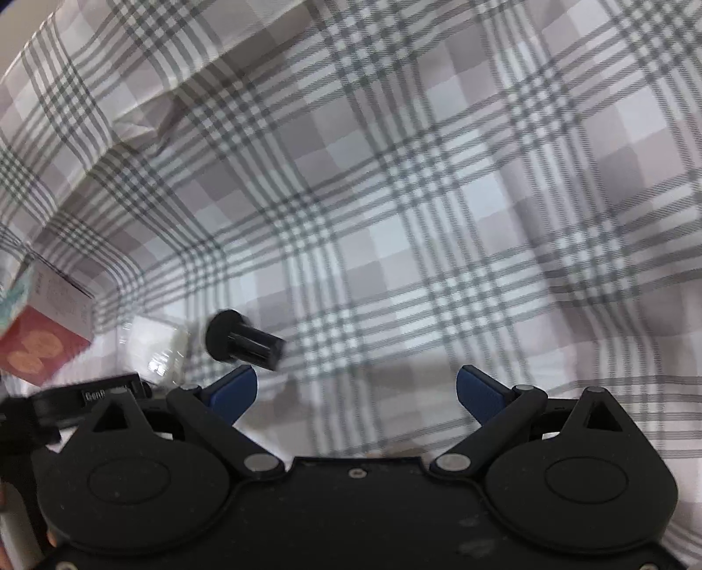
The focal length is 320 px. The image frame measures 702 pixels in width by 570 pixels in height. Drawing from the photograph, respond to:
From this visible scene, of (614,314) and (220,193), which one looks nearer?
(614,314)

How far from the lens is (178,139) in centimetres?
17.6

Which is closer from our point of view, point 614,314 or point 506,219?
point 614,314

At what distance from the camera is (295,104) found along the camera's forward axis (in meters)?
0.172

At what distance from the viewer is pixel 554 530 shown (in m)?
0.034

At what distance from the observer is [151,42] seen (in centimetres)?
11.8

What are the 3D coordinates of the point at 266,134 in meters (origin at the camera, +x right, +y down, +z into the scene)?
(-0.059, -0.097, 0.186)

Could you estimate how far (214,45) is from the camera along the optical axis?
130 mm

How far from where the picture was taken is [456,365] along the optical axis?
0.636 feet

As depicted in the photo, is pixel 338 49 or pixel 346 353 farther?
pixel 346 353

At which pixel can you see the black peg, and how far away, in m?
[244,336], 0.207 m

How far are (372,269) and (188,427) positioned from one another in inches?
7.03

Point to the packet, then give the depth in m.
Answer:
(154,347), 0.234 m

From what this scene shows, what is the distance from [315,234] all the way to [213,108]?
4.71 inches

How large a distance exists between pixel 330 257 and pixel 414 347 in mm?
90

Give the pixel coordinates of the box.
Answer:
(40, 338)

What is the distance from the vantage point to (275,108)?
17.2 cm

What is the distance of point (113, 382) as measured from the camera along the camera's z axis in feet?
0.507

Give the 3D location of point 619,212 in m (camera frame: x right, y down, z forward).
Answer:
(0.130, -0.038, 0.124)

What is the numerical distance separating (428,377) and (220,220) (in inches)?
7.48
